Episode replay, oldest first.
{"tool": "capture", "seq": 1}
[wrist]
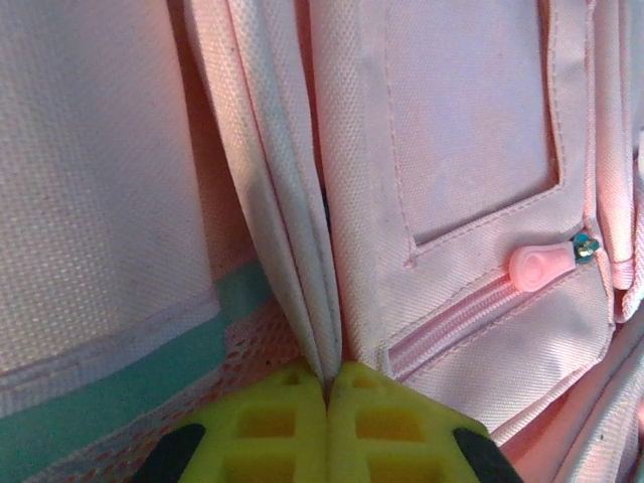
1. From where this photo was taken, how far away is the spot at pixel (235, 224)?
About 8.2 cm
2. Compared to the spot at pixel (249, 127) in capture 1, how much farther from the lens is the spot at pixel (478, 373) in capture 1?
About 4.3 cm
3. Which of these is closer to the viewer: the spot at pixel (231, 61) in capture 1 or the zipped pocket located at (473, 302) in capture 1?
The spot at pixel (231, 61) in capture 1
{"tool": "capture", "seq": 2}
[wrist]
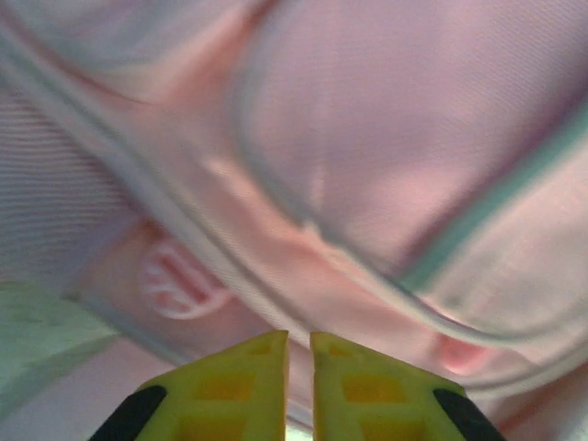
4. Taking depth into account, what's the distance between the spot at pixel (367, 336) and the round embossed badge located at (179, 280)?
About 7.6 cm
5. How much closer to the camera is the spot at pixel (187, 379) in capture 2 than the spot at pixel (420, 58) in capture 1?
3.4 cm
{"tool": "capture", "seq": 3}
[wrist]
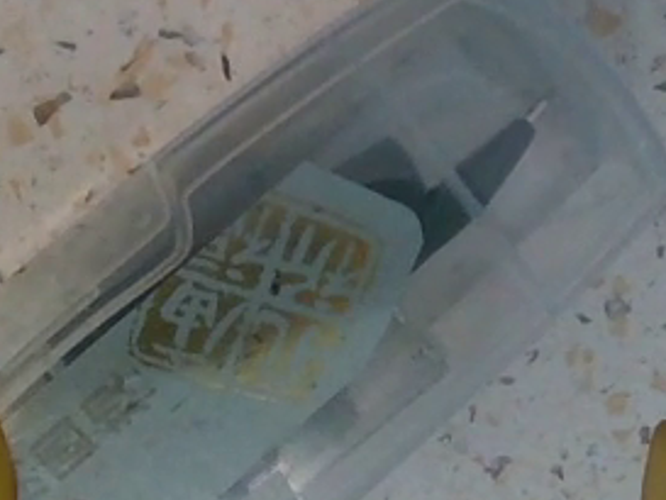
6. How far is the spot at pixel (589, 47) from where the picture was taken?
About 12.2 cm
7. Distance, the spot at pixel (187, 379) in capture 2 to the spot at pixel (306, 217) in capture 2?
About 7.6 cm
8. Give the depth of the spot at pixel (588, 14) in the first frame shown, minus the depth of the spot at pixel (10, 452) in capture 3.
3.5 cm
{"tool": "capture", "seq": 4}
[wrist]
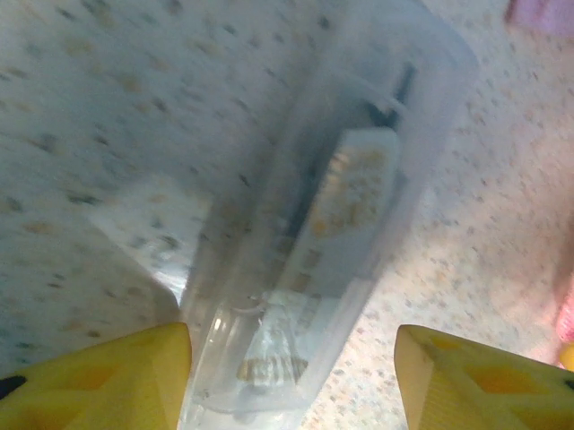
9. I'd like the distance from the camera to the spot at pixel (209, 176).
About 8.6 cm
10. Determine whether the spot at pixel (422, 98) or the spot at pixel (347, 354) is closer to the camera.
The spot at pixel (422, 98)
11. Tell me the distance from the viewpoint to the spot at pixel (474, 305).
About 17.9 cm
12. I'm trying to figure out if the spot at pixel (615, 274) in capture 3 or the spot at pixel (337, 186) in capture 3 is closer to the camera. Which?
The spot at pixel (337, 186) in capture 3
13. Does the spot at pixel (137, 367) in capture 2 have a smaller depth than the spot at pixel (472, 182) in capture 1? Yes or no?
No
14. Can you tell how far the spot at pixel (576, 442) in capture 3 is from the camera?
About 14.0 cm
